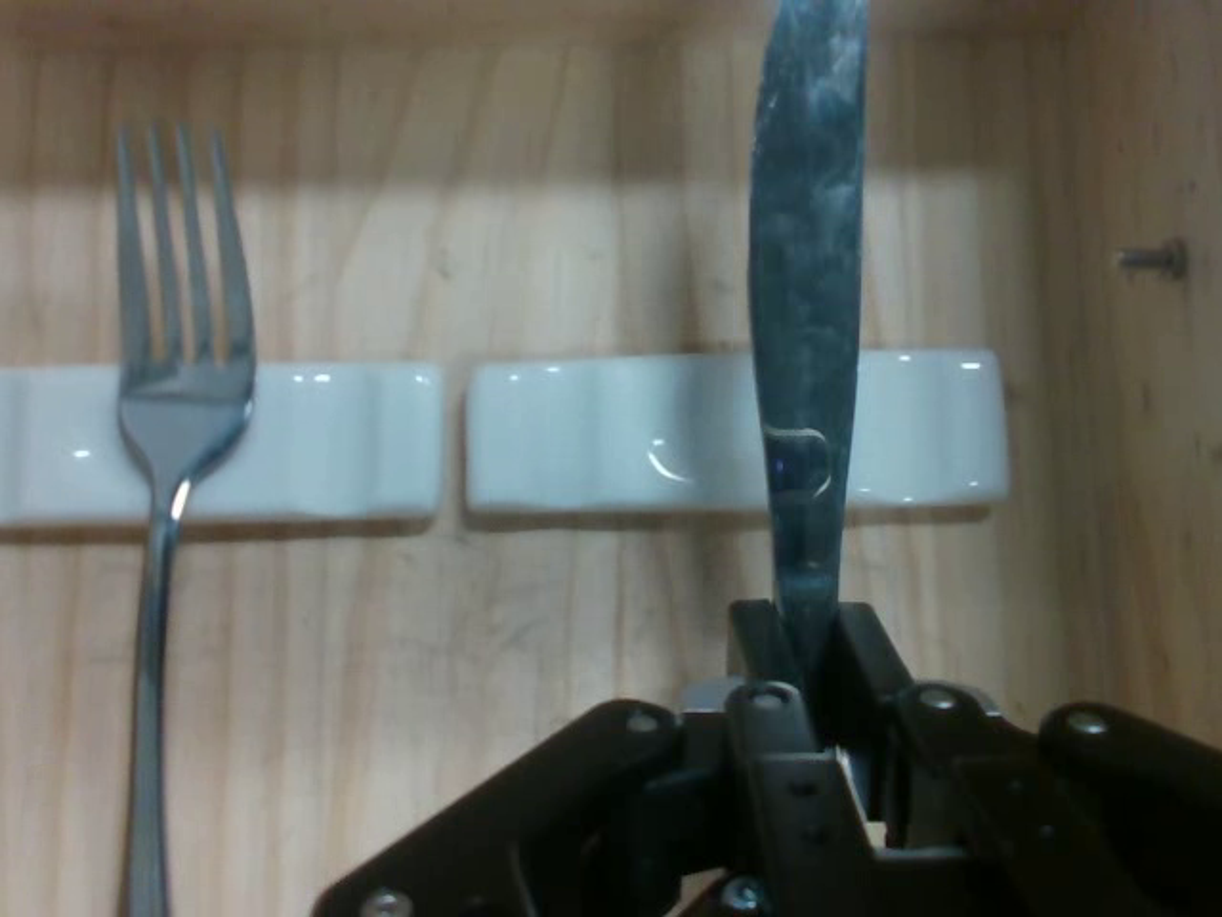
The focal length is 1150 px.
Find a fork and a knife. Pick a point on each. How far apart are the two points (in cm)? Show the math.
Fork: at (176, 402), depth ≈ 24.7 cm
Knife: at (804, 287), depth ≈ 17.6 cm
Offset in the image plane ≈ 12.3 cm
Depth offset = 24.7 - 17.6 = 7.1 cm
Total distance = √(offset in the image plane² + depth offset²) = √(12.3² + 7.1²) = 14.2 cm
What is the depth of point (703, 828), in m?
0.13
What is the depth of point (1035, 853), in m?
0.10
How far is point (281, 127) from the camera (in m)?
0.27
